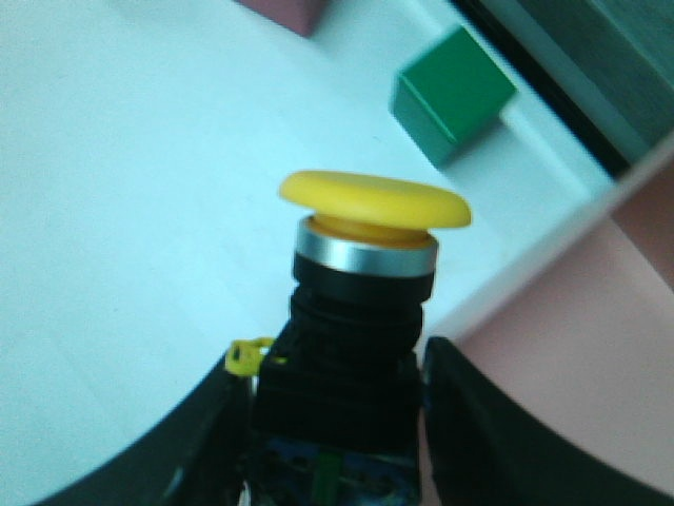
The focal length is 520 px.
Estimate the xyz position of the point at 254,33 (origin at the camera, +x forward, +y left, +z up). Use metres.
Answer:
(0.332, 0.050, 0.132)

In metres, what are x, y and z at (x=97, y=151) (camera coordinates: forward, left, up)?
(0.321, 0.145, 0.055)

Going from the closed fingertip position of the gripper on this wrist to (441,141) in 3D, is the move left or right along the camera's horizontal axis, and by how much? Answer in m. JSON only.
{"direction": "right", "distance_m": 0.057}

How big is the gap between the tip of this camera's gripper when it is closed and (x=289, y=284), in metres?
0.20

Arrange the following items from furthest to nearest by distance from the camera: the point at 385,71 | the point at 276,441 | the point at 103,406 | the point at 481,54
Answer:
1. the point at 385,71
2. the point at 103,406
3. the point at 481,54
4. the point at 276,441

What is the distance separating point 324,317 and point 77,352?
0.26 m

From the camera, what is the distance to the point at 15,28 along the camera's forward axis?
1.078 feet

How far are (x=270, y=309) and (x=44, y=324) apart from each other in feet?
0.43

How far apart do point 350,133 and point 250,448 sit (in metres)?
0.25

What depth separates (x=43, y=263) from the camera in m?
0.31

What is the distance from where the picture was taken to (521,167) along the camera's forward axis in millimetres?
318

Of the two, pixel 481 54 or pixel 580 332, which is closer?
pixel 481 54

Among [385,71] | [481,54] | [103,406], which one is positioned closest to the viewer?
[481,54]

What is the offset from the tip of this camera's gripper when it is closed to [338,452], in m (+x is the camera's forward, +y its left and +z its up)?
(-0.021, 0.002, -0.007)

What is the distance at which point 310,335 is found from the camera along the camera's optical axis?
9.9 cm

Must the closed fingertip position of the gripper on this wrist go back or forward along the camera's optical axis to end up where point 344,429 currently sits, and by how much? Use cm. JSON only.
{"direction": "back", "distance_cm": 2.2}

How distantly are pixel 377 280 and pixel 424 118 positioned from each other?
0.21 meters

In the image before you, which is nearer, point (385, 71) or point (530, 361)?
point (530, 361)

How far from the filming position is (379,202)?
3.62 inches

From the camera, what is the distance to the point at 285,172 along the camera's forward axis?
0.32 metres

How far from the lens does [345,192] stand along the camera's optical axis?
0.307ft

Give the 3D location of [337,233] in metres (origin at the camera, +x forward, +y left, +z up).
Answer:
(0.097, -0.001, 0.001)

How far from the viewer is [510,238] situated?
314mm

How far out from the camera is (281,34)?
1.091 ft

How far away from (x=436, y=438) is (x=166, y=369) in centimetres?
24.1

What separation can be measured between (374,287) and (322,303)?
0.01 m
